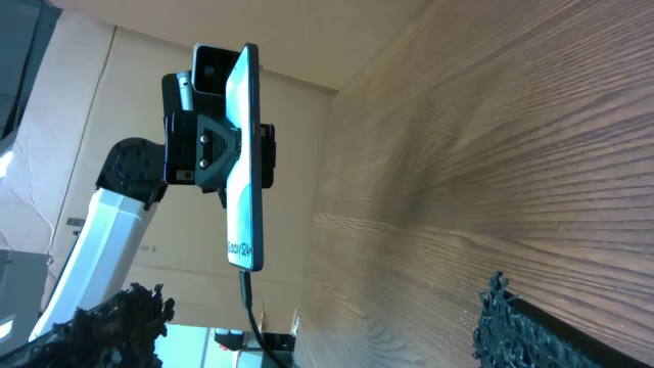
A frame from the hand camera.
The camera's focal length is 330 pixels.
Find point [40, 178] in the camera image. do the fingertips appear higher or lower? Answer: lower
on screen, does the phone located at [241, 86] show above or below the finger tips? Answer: above
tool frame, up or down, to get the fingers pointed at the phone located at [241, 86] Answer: up
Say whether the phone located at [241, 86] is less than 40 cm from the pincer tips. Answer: yes
